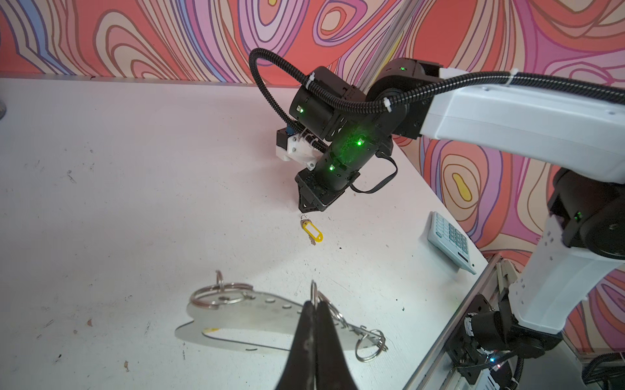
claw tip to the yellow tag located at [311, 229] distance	351 millimeters.
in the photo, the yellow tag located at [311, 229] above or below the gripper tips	Above.
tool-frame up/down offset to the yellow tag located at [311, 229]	176 millimeters down.
